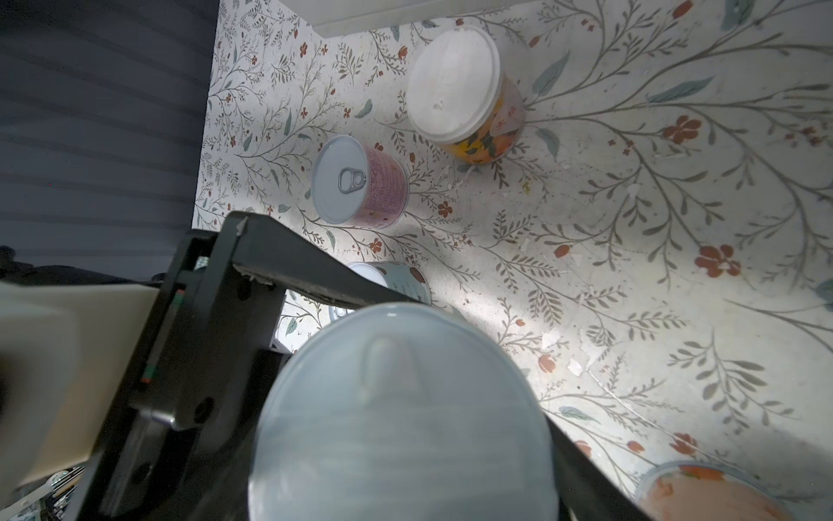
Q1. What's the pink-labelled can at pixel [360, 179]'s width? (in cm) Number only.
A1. 9.2

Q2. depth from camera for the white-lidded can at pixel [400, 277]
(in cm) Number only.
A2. 25.3

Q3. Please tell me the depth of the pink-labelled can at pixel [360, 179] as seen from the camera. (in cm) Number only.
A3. 25.0

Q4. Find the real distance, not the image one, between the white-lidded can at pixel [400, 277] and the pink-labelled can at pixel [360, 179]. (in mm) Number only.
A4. 86

